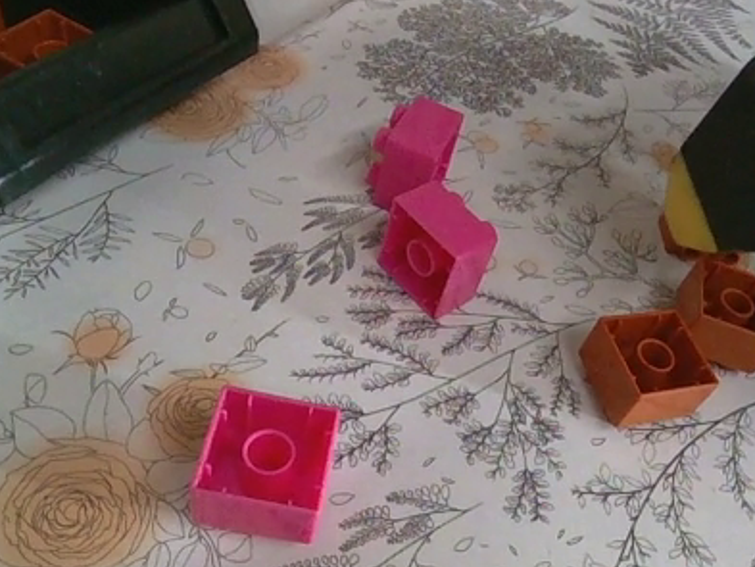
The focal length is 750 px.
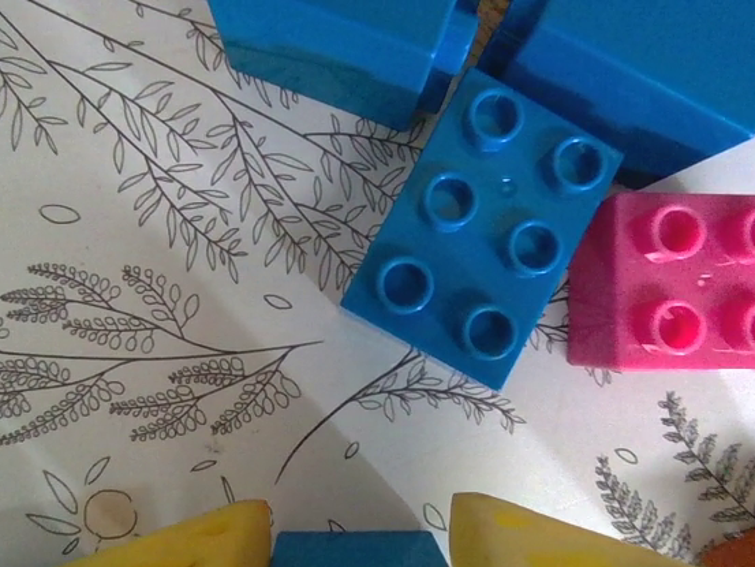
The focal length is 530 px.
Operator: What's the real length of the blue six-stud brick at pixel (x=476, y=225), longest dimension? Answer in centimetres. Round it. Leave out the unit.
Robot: 5
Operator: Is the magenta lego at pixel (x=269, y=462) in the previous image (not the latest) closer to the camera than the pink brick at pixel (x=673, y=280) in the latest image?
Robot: No.
